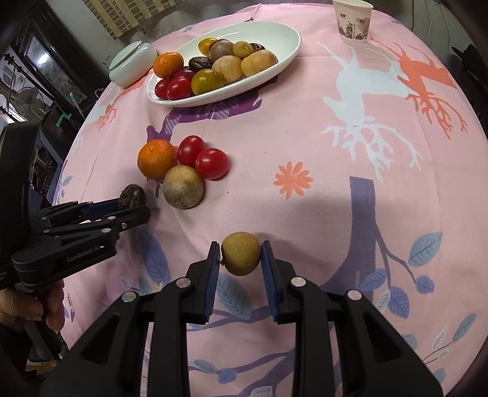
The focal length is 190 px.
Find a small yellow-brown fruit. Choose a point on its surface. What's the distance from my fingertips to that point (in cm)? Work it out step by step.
Where the fingertips would meet: pixel (243, 251), depth ≈ 12.9 cm
Small yellow-brown fruit: pixel (240, 253), depth ≈ 11.3 cm
Ahead = object depth − fingertip depth = 11.3 − 12.9 = -1.6 cm
Right of the fingertips ≈ -0.2 cm
Down from the fingertips ≈ -0.4 cm
Straight-line distance = √(ahead² + right² + down²) = √((-1.6)² + (-0.2)² + (-0.4)²) = 1.7 cm
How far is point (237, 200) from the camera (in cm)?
16.8
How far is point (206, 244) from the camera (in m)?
0.162
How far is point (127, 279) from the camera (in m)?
0.177
